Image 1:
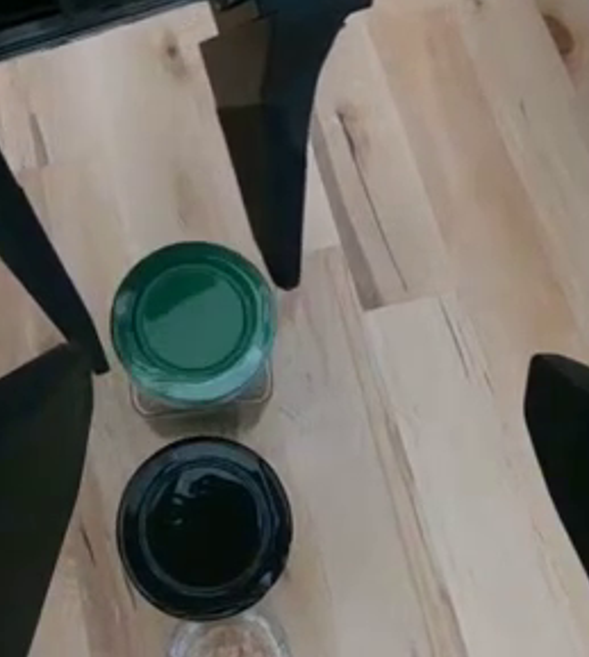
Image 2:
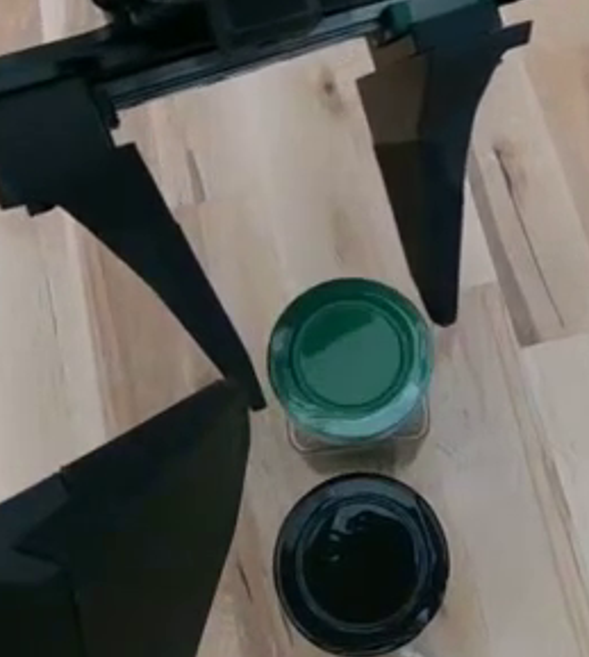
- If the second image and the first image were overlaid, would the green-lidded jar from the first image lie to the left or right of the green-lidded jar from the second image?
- left
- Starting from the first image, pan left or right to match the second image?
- left
